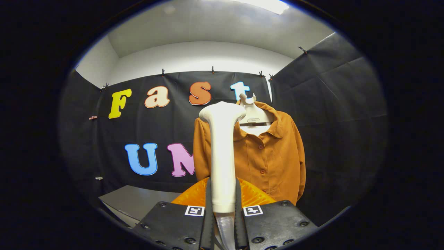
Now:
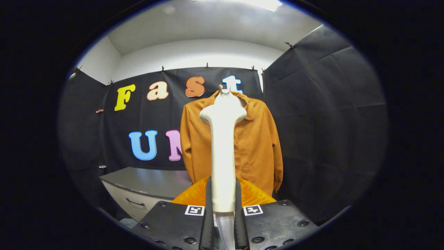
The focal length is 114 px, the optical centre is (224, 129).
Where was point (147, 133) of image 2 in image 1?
[145, 146]
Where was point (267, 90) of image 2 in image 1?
[276, 97]
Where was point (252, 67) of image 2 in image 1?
[260, 72]
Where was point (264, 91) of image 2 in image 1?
[274, 99]
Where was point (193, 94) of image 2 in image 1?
[198, 101]
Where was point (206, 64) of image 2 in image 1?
[212, 68]
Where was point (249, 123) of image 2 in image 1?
[278, 141]
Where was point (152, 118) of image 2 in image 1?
[151, 129]
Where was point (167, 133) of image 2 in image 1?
[169, 147]
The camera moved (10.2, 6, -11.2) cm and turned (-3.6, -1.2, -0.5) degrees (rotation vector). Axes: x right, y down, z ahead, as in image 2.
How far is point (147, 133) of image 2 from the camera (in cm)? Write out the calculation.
Match in image 1: (145, 146)
Lens distortion: too large to triangulate
Estimated depth: about 90.1 cm
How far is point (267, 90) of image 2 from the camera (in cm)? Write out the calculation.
Match in image 1: (276, 97)
Lens distortion: too large to triangulate
Estimated depth: about 119.8 cm
